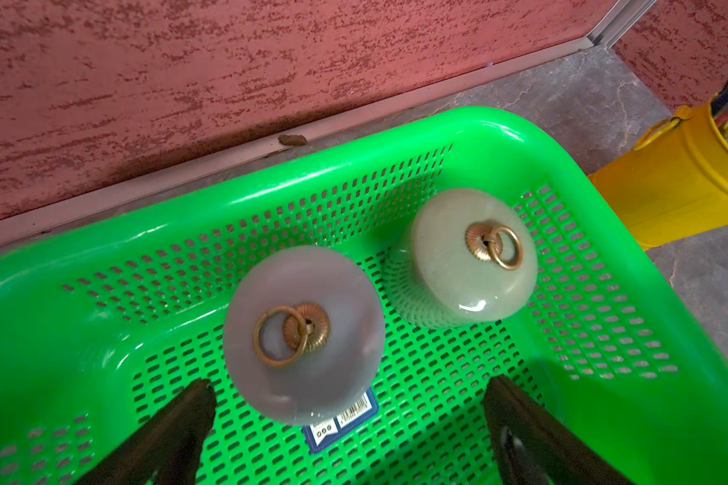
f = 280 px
**Question:** If only the gripper can be moved, which way, left or right, should it go in the camera image to line up with the pale green canister at <468, 251>?
**Answer:** right

**Question:** A hand sweeping in sideways from the left side of the frame would come level with which one first, the pale green canister at <468, 251> or the grey-blue ceramic canister at <305, 334>?
**Answer:** the grey-blue ceramic canister

**Question:** A scanner reads this picture one horizontal line at a time, beginning with the top line. Which of the pale green canister at <468, 251> or the grey-blue ceramic canister at <305, 334> does it reach first?
**Answer:** the pale green canister

